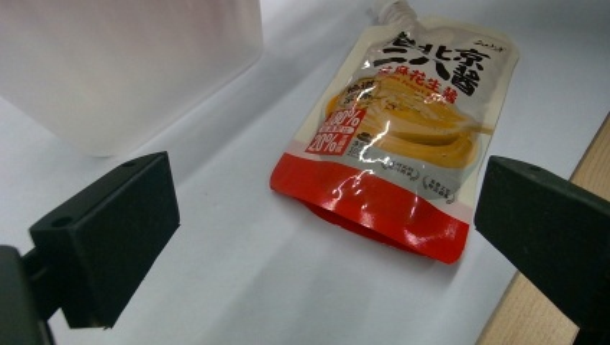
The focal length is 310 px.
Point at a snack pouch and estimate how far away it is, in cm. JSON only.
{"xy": [377, 166], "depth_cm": 13.6}
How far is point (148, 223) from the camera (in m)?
0.075
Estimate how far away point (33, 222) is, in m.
0.164
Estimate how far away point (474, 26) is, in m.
0.201
